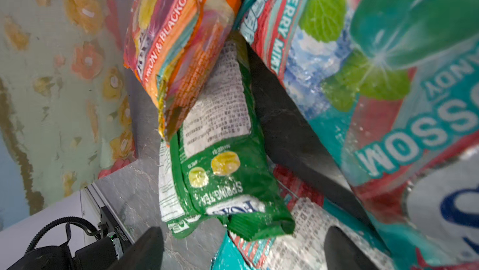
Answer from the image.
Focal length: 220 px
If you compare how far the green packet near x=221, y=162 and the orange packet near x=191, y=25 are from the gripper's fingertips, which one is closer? The green packet
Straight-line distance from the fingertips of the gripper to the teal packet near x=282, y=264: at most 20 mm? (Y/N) N
